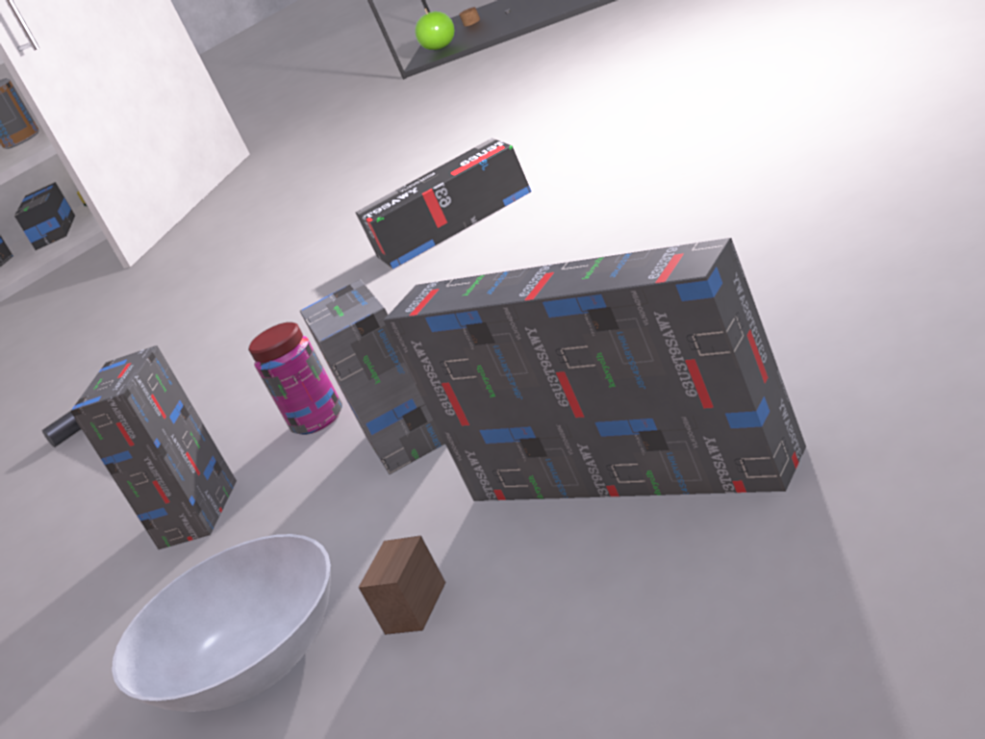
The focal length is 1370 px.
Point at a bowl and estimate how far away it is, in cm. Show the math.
Position in the image: (226, 625)
Opposite edges: (124, 691), (330, 567)
Size in pixels = sqrt((330 - 124)**2 + (691 - 567)**2) = 240 px
True size ~ 18.2 cm
Depth = focal length * true size / size in pixels = 1370 * 18.2 / 240 = 103.9 cm
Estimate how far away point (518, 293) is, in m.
1.033
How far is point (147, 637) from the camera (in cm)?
112.0
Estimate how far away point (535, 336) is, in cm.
103.4
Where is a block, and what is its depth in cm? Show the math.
Position in the image: (402, 585)
Opposite edges: (381, 545), (424, 626)
Size in pixels = sqrt((424 - 381)**2 + (626 - 545)**2) = 92 px
True size ~ 7.3 cm
Depth = focal length * true size / size in pixels = 1370 * 7.3 / 92 = 108.7 cm
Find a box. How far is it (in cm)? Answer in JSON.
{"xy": [603, 377], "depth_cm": 102.7}
